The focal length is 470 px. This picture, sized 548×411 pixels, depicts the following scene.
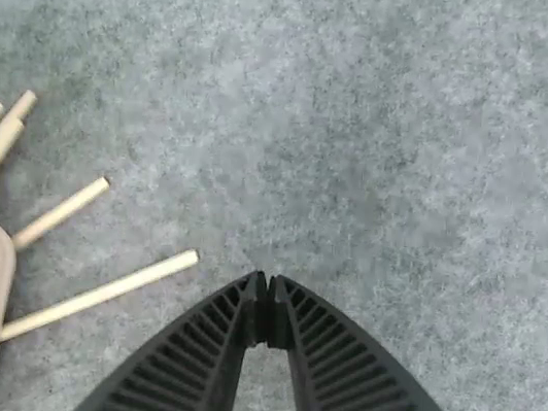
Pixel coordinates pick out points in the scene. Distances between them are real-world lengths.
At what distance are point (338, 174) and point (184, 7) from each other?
10.4cm

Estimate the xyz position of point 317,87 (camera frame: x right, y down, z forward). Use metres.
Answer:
(0.019, -0.052, 0.204)

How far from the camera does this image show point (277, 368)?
19.1 cm

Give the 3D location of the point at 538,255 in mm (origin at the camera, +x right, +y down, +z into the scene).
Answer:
(105, 20, 184)

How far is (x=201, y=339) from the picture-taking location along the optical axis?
107mm

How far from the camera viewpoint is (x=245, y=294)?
126mm

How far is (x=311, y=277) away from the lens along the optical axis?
0.194 metres

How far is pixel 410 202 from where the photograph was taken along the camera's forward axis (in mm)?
193

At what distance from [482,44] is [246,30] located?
102 mm

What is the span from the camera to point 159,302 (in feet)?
0.655

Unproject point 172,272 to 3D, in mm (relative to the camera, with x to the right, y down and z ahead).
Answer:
(-43, 29, 201)

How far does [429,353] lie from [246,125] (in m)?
0.121

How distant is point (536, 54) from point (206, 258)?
0.535ft

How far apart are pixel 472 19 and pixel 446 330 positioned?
0.131 metres

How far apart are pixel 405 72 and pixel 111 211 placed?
0.462 feet

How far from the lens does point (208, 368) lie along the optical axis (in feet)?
0.321

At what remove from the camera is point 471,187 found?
19.1 cm

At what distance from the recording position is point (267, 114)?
205mm
